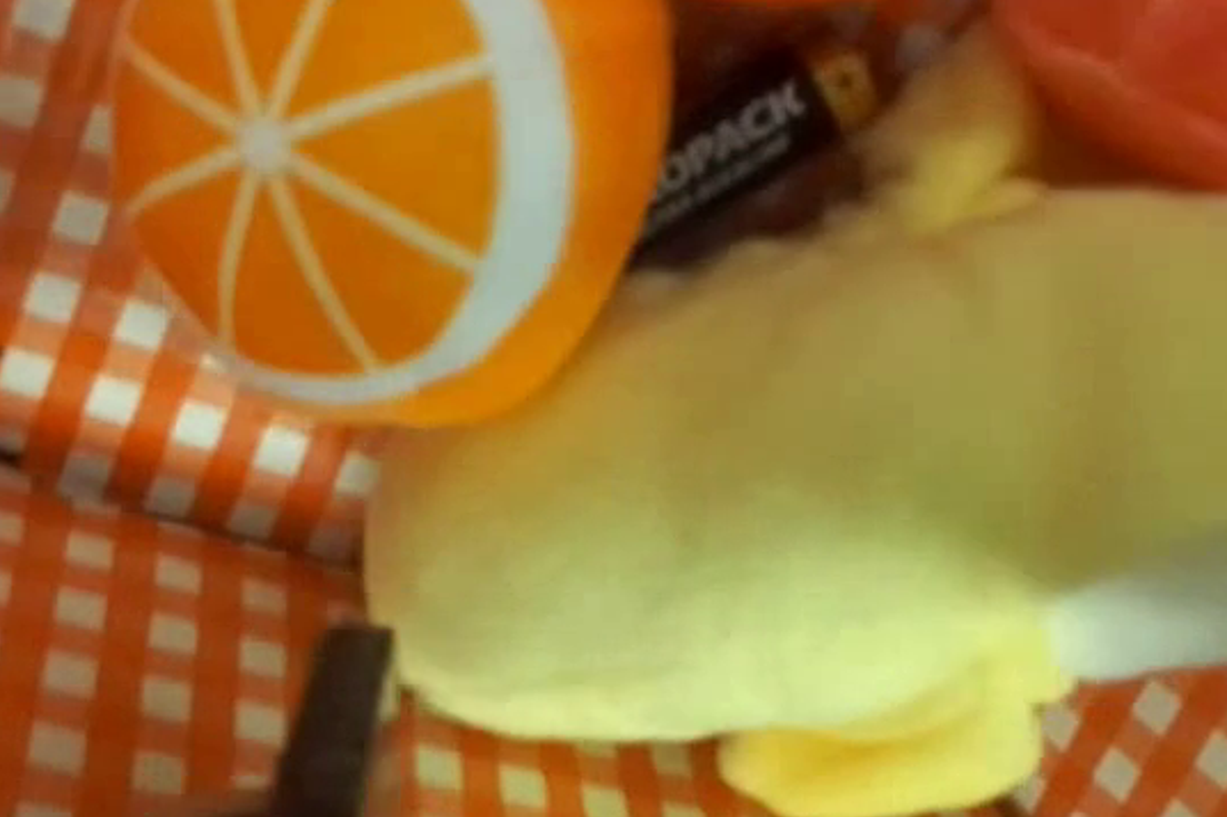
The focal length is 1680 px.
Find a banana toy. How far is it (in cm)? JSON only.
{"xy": [742, 486], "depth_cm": 16.2}
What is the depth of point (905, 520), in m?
0.158
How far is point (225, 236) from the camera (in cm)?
15.5
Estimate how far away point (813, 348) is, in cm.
16.3
